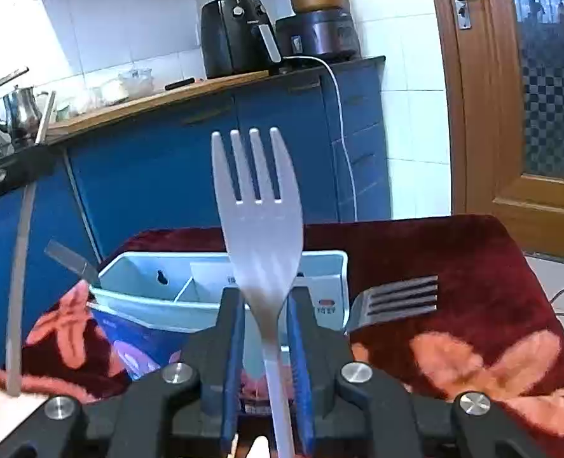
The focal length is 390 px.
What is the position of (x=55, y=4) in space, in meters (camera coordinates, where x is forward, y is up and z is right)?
(0.967, 0.732, -0.744)

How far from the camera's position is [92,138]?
729mm

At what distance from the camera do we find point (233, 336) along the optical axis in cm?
9.9

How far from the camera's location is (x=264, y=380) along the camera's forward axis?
0.823 feet

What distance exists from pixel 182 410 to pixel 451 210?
5.313 ft

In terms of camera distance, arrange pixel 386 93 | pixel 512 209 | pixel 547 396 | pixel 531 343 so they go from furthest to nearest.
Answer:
pixel 386 93
pixel 512 209
pixel 531 343
pixel 547 396

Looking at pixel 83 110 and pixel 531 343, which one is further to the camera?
pixel 83 110

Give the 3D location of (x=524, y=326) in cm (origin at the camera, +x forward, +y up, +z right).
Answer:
(30.2, -9.3, 22.3)

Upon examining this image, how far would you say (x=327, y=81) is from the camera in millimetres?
1234

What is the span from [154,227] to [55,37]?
0.763 metres

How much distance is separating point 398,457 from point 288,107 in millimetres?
1147

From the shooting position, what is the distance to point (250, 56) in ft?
3.940

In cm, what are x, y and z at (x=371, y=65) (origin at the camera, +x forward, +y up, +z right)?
(141.4, 64.0, 35.8)

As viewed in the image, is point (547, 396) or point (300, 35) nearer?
point (547, 396)

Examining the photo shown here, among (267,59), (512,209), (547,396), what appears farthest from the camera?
(512,209)

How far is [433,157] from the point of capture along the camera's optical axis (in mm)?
1488

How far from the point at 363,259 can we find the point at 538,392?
0.265m

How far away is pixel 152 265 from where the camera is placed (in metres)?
0.320

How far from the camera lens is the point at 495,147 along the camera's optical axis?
1283 millimetres

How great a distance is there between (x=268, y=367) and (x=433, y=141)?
1.518 meters

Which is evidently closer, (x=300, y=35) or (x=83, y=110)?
(x=83, y=110)

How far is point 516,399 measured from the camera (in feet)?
0.781

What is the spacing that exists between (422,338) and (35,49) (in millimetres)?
1295
